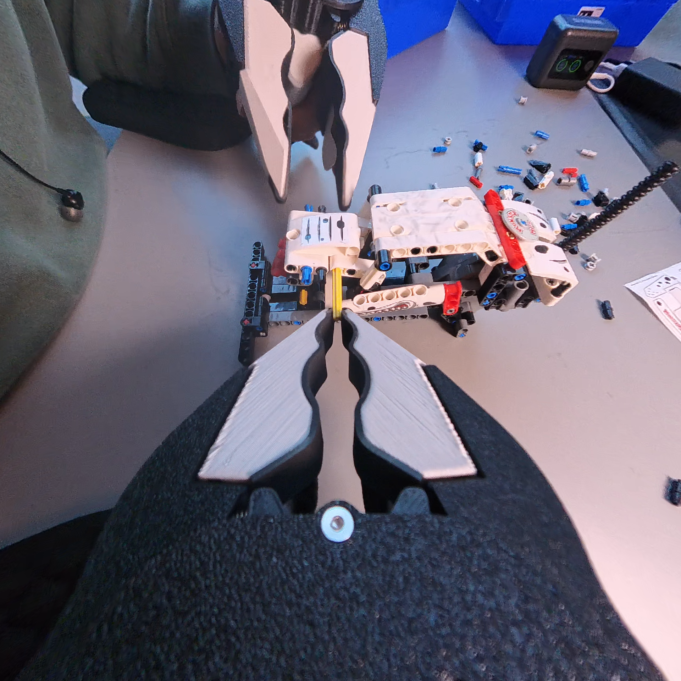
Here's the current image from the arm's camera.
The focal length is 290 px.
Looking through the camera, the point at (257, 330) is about 19.2 cm away.
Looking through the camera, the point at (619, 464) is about 18.0 cm away.
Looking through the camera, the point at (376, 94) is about 17.5 cm away.
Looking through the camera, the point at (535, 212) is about 16.4 cm away.
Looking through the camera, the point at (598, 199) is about 29.0 cm away.
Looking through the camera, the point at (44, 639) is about 11.5 cm away.
